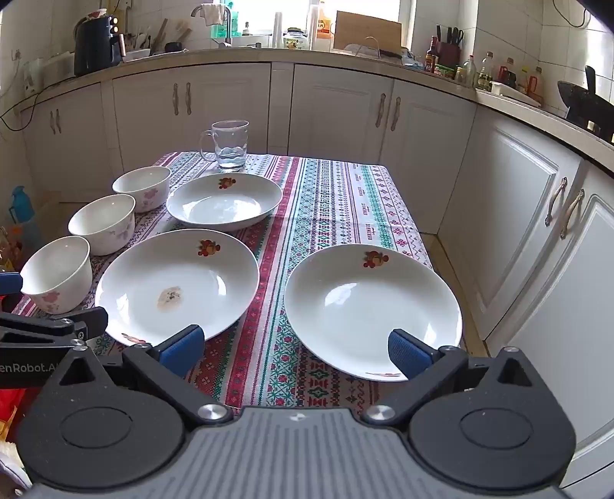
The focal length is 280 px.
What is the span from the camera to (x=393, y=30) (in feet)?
3.450

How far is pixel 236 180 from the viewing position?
48.6 cm

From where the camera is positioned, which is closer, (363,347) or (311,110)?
(363,347)

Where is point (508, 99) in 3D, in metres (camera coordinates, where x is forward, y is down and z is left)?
(0.608, -0.524, -0.672)

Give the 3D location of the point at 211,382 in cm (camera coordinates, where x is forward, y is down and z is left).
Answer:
(22.1, 10.1, 7.3)

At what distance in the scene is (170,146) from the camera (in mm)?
1113

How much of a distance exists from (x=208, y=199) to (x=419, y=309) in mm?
374

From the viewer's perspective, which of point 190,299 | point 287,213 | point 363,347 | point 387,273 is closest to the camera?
point 363,347

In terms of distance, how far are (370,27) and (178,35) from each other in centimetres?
104.5

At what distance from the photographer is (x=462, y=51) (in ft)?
3.175

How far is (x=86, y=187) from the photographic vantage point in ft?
4.102

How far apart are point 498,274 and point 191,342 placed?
0.957 meters

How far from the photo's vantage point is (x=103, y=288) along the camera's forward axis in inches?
10.16

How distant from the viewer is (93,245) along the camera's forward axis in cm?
30.6

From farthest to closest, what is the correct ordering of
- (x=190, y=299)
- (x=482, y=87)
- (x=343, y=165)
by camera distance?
(x=482, y=87)
(x=343, y=165)
(x=190, y=299)

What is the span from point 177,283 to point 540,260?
84.0cm

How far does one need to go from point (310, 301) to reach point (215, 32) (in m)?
1.603

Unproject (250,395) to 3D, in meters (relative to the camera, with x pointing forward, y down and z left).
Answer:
(0.217, 0.109, 0.039)

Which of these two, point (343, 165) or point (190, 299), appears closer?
point (190, 299)

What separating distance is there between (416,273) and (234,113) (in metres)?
1.014

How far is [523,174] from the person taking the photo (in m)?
0.632

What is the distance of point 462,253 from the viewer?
1.040m

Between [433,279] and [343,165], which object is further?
[343,165]
